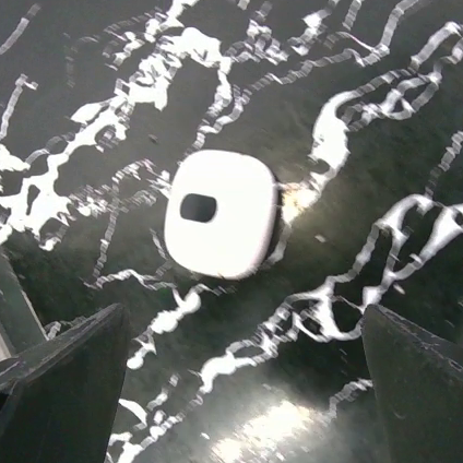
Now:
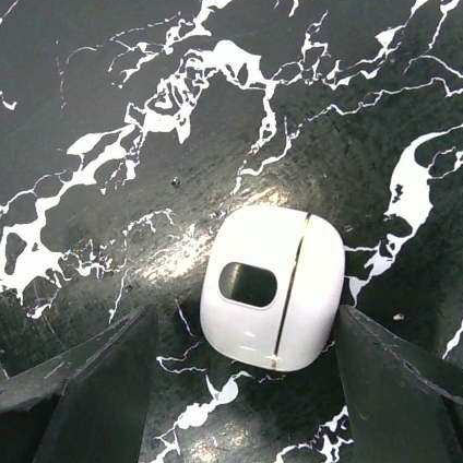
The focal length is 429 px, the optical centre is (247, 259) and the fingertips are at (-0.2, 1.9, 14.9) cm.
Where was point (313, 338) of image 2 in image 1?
[251, 251]
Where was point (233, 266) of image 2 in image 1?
[189, 197]
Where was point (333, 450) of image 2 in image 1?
[272, 347]
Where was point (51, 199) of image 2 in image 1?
[59, 155]
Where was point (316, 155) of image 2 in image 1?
[259, 114]
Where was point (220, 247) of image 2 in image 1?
[179, 182]
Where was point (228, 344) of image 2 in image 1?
[186, 257]
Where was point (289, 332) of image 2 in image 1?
[228, 243]
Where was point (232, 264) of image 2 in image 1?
[188, 195]
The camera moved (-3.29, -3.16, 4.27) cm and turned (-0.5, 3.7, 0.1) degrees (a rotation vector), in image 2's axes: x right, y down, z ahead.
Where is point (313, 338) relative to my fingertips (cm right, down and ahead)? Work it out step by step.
Match in image 1: (251, 251)
Lens distortion: small
Corrected for the turn = (251, 251) rotated by (0.5, -3.7, -0.1) degrees = (223, 247)
Shift in y = 247 - 338 = -91 px
Pixels from centre = 247 - 259 = -12 px
Depth = (focal length * move down - pixels from centre * move ahead) / shift = (429 * (-3.16) - (-12) * 4.27) / (-91) = (-1355.64 - (-51.24)) / (-91) = -1304.4 / (-91) = 14.3 cm
Right of the camera = (x - centre x) * depth / focal length = (313 - 247) * 14.3 / 429 = 2.2 cm
Down from the camera = (y - centre y) * depth / focal length = (338 - 259) * 14.3 / 429 = 2.6 cm
From the fingertips = (right, down, depth) - fingertips = (2.2, 2.6, 14.3) - (-0.2, 1.9, 14.9) = (2.4, 0.7, -0.6) cm
Would closing now pinch that exact spot? maybe
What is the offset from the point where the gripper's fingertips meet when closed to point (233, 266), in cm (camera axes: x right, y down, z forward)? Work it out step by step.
Match in image 1: (189, 197)
Lens distortion: small
Corrected for the turn = (189, 197) rotated by (0.5, -3.7, -0.1) degrees = (160, 193)
Shift in x = 160 - 233 = -73 px
Pixels from centre = 160 - 247 = -87 px
Depth = (focal length * move right - pixels from centre * move ahead) / shift = (429 * (-3.29) - (-87) * 4.27) / (-73) = (-1411.41 - (-371.49)) / (-73) = -1039.92 / (-73) = 14.2 cm
Right of the camera = (x - centre x) * depth / focal length = (233 - 247) * 14.2 / 429 = -0.5 cm
Down from the camera = (y - centre y) * depth / focal length = (266 - 259) * 14.2 / 429 = 0.2 cm
From the fingertips = (right, down, depth) - fingertips = (-0.5, 0.2, 14.2) - (-0.2, 1.9, 14.9) = (-0.3, -1.7, -0.7) cm
Would closing now pinch that exact spot? maybe
